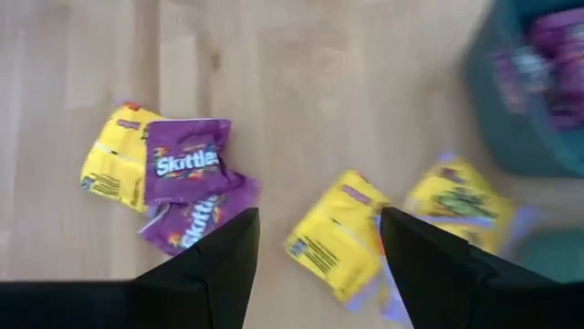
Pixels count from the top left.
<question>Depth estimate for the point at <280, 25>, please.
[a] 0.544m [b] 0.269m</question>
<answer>[b] 0.269m</answer>
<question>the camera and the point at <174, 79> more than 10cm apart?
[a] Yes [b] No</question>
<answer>[a] Yes</answer>
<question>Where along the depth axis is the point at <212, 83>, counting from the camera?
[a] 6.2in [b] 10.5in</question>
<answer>[b] 10.5in</answer>
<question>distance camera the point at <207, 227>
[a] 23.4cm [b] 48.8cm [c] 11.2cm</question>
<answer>[a] 23.4cm</answer>
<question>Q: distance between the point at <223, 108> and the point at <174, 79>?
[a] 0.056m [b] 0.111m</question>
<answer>[a] 0.056m</answer>
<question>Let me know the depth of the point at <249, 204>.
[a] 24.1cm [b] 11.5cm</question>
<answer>[a] 24.1cm</answer>
